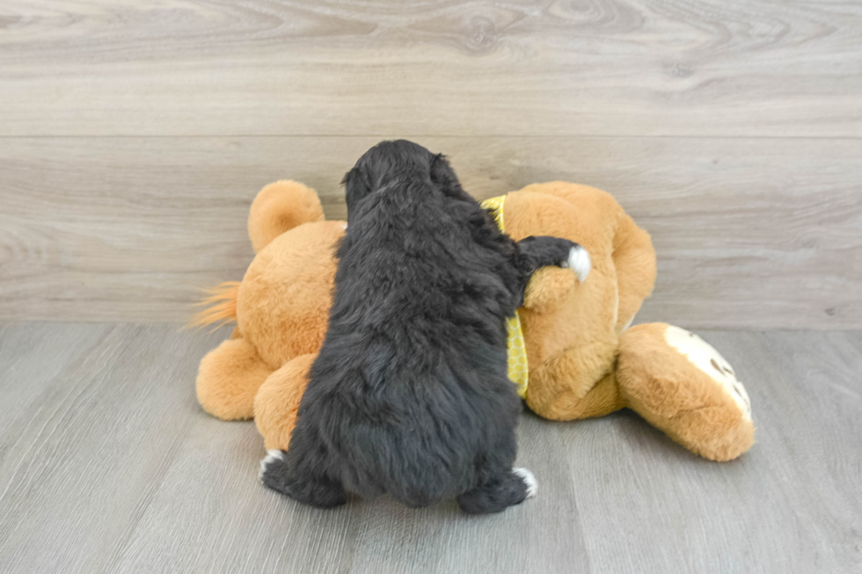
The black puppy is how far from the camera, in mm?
550 millimeters.
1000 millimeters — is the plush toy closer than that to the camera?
Yes.
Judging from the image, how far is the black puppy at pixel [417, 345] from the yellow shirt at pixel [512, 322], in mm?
114 millimeters.
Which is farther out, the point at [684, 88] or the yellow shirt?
The point at [684, 88].
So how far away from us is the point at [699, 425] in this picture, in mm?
640 millimeters.
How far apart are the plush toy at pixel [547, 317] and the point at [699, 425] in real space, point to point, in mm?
151 millimeters.
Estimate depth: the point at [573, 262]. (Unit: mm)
628 millimeters.
